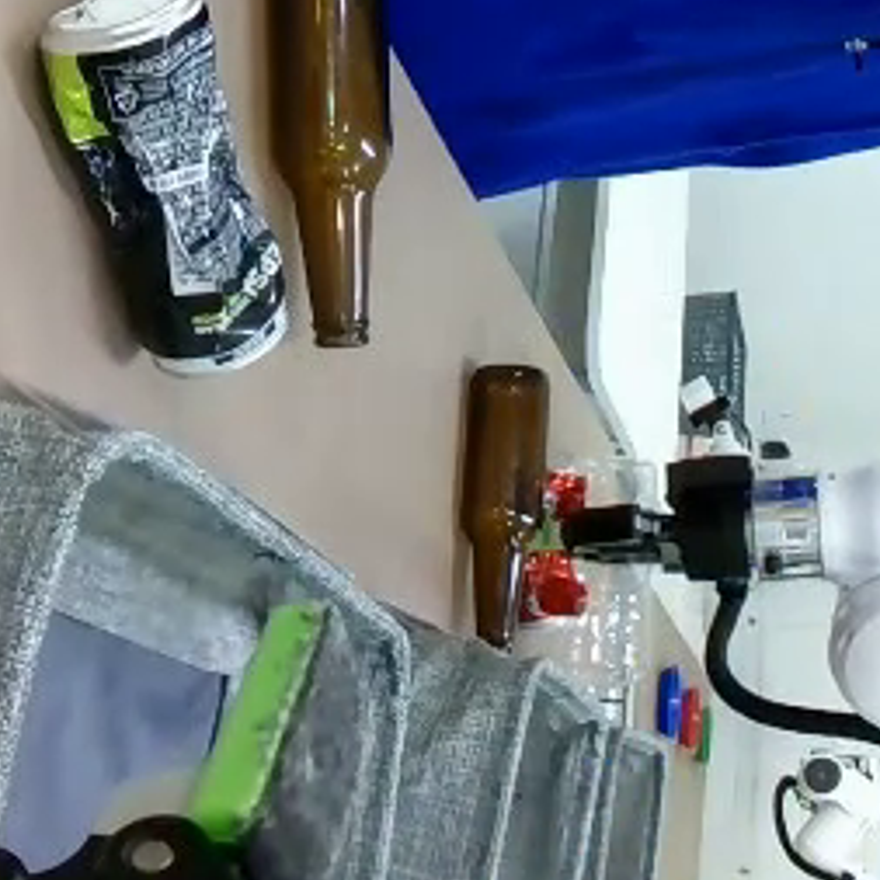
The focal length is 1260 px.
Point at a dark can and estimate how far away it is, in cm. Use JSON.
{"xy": [130, 57], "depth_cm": 38.2}
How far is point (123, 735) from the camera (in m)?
0.426
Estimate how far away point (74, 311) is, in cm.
41.9
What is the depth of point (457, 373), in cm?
81.5
